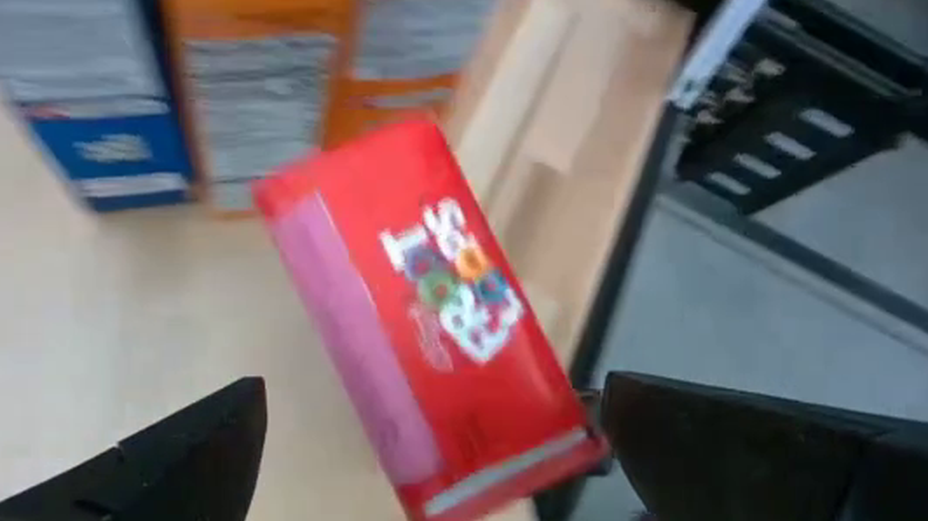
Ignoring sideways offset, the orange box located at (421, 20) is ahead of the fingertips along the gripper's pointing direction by 6.4 centimeters.
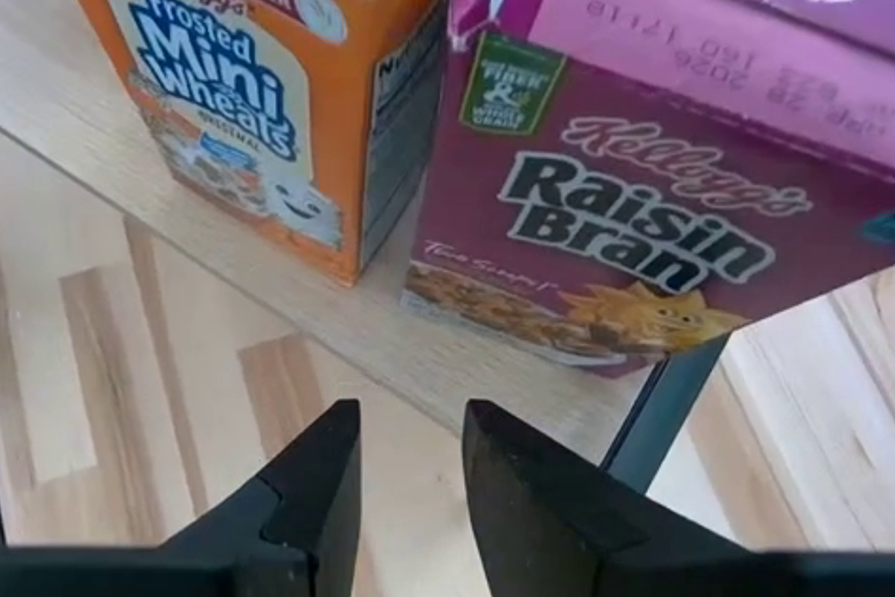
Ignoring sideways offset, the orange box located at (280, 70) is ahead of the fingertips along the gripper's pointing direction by 2.2 centimeters.
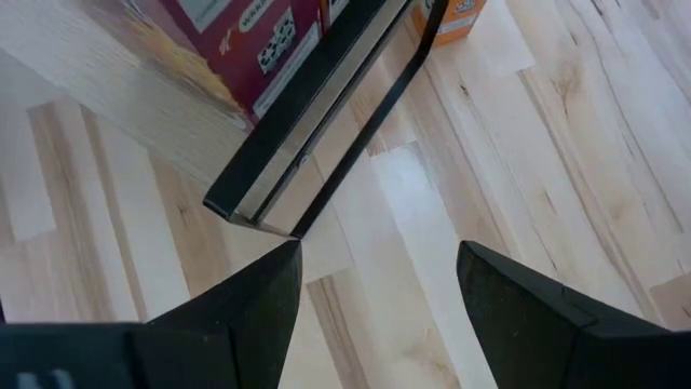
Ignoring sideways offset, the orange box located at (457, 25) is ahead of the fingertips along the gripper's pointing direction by 23.5 centimeters.
